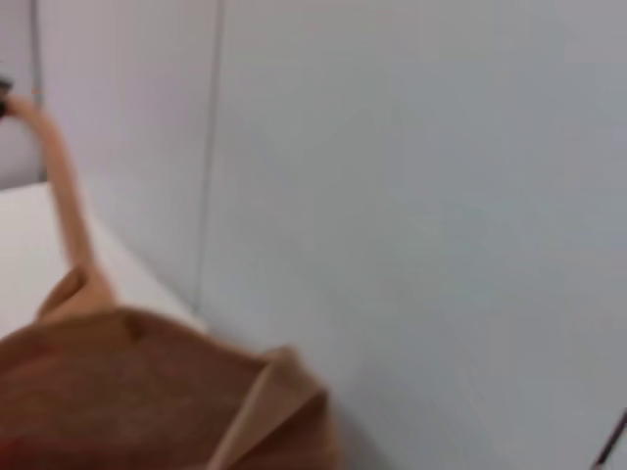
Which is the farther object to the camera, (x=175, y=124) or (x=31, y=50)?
(x=31, y=50)

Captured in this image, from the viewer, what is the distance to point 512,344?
0.358 m

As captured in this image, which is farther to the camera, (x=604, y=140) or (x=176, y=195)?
(x=176, y=195)

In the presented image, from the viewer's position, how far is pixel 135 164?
675mm

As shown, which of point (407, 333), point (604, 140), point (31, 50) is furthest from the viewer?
point (31, 50)

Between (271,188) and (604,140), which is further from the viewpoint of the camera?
(271,188)

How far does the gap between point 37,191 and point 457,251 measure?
68.2 cm

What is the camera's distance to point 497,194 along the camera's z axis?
342 millimetres

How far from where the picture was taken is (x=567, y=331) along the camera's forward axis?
0.330 meters

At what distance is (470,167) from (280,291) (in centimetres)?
23.0

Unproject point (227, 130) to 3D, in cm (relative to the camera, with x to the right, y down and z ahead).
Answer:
(-8.2, -9.4, 52.8)

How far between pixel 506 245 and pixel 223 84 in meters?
0.290

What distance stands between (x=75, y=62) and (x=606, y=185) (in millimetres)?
644

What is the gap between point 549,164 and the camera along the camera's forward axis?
31.6 cm

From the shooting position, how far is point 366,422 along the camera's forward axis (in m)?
0.476

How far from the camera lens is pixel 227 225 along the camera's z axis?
56.4 cm

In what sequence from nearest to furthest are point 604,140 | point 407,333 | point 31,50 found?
1. point 604,140
2. point 407,333
3. point 31,50

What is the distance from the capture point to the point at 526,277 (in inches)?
13.43

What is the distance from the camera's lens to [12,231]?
0.747 meters

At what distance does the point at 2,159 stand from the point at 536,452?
81.6 centimetres

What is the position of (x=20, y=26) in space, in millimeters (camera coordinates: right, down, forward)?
(-406, -284, 810)

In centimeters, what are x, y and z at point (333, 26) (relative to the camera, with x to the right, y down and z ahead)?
(0.9, -14.3, 40.5)

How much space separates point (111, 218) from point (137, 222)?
72mm
